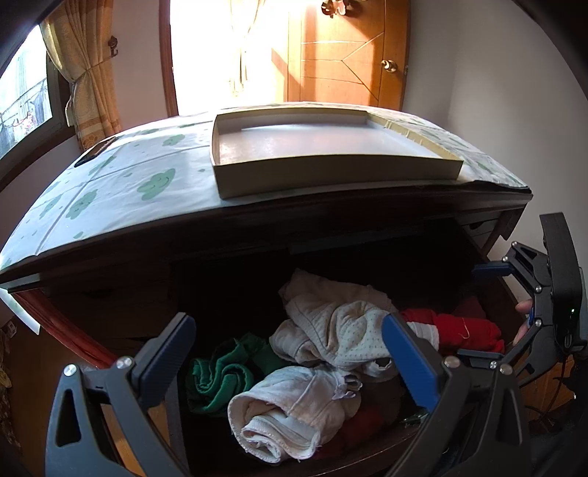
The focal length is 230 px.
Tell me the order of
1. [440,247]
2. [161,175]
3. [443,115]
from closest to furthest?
[161,175] → [440,247] → [443,115]

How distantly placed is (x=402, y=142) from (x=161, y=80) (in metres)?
1.062

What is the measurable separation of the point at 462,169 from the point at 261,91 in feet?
9.526

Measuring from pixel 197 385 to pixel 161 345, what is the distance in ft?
0.352

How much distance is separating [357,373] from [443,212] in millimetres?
196

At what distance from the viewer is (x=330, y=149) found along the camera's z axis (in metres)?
0.244

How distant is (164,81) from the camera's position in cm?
69.2

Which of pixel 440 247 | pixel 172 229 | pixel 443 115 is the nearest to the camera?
pixel 172 229

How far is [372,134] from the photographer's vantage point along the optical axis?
12.16 inches

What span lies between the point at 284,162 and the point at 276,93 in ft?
4.967

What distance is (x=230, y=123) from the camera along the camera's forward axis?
30.5cm

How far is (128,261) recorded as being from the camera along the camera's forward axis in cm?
15.1

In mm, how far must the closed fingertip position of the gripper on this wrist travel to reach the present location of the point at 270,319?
116

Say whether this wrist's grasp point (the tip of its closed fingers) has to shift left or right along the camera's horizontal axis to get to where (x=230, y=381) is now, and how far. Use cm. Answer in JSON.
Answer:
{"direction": "left", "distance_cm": 4.5}

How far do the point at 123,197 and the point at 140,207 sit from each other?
1.78 inches

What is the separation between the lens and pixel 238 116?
30.7cm

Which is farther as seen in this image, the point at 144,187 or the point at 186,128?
the point at 186,128

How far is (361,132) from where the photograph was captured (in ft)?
1.014

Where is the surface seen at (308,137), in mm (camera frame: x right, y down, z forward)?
(26, -155, 274)

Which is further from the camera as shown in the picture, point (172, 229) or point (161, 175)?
point (161, 175)

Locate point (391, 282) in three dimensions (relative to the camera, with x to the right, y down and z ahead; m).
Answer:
(0.133, 0.038, 0.271)

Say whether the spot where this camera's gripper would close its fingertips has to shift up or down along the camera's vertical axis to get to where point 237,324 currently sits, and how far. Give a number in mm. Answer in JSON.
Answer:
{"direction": "down", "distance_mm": 43}

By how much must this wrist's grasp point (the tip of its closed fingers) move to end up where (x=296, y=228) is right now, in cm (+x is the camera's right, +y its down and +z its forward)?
(0.6, -5.4, 4.7)

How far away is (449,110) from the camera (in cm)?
61.8

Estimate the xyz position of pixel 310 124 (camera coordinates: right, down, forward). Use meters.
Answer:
(0.036, -0.213, 0.330)

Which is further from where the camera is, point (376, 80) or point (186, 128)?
point (376, 80)

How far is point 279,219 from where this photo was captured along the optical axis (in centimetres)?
16.8
